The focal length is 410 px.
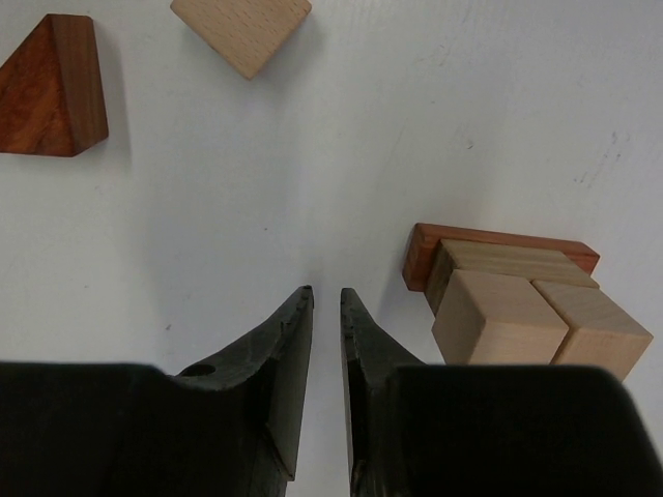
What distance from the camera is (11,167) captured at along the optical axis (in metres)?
0.161

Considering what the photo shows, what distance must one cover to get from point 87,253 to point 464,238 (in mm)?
170

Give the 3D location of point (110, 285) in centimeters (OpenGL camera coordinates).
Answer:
(-10.8, -1.8, -19.1)

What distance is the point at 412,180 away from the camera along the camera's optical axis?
0.180m

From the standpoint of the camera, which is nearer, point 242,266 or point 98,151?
point 98,151

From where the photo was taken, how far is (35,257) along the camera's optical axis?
18.0 cm

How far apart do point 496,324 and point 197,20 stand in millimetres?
128

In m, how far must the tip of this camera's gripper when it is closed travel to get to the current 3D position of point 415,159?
0.072

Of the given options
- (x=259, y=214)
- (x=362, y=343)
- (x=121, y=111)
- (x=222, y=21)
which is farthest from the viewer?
(x=259, y=214)

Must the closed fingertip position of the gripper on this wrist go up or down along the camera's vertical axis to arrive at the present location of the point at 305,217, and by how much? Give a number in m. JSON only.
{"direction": "up", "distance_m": 0.031}

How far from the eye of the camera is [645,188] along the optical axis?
19.2 cm

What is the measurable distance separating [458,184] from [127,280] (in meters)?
0.159

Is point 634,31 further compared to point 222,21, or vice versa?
point 634,31

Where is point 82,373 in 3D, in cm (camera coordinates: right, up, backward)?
(-2.2, -1.1, -3.4)

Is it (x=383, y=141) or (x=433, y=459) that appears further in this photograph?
(x=383, y=141)

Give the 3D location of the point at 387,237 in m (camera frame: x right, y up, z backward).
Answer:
(0.023, 0.004, -0.192)

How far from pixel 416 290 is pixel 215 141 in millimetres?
110

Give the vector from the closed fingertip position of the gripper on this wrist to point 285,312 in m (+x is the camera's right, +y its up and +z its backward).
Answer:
(-0.010, 0.000, 0.034)

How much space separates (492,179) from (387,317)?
3.40 inches

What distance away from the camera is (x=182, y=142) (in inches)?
6.41

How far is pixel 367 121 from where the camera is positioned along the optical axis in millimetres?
166

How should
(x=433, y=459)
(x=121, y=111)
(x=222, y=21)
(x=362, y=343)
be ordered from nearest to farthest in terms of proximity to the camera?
(x=433, y=459) < (x=362, y=343) < (x=222, y=21) < (x=121, y=111)

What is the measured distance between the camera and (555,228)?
0.198 metres

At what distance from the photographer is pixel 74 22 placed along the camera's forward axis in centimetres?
12.9

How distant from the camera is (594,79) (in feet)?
0.543

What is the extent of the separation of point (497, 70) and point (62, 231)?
19.5 centimetres

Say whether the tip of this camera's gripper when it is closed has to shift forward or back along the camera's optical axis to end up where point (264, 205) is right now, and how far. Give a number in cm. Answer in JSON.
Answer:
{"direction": "forward", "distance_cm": 3.0}
